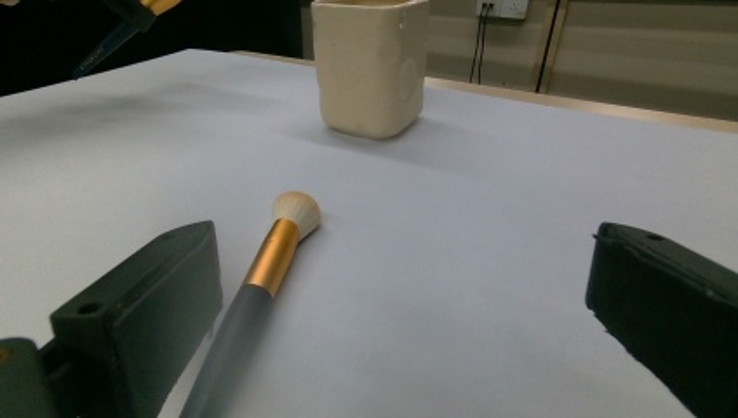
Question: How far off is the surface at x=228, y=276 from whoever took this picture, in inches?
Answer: It's about 8.1 inches away.

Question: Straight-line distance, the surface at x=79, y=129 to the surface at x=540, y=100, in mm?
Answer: Estimated: 519 millimeters.

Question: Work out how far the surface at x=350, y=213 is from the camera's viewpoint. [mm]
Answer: The camera is 252 millimeters from the surface at x=350, y=213.

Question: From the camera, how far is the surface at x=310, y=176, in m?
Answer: 0.291 meters from the camera.

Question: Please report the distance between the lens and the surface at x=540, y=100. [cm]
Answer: I'd say 47.4 centimeters.

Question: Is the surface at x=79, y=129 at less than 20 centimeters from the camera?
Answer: No.

